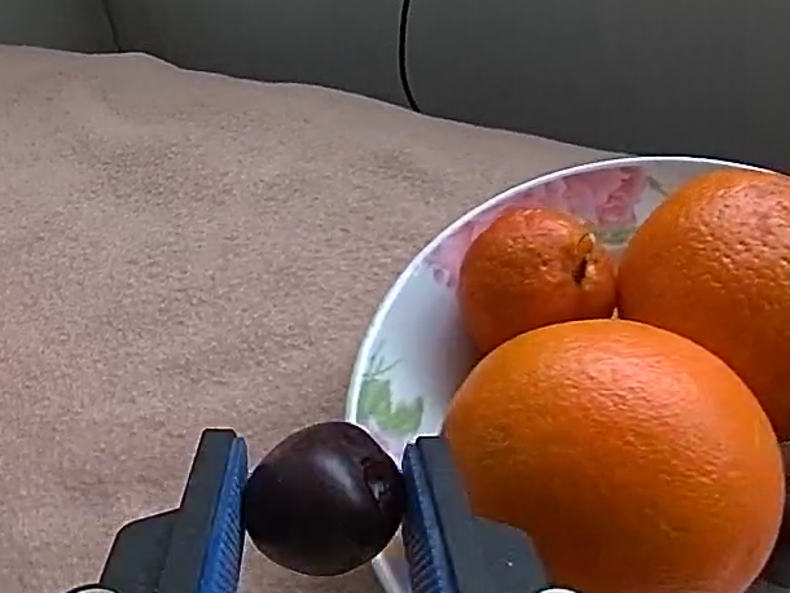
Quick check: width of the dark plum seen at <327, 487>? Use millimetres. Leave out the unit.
24
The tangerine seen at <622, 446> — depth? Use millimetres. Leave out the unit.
125
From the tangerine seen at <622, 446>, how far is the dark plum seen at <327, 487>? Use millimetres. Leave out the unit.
53
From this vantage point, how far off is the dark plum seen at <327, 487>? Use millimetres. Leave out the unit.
110
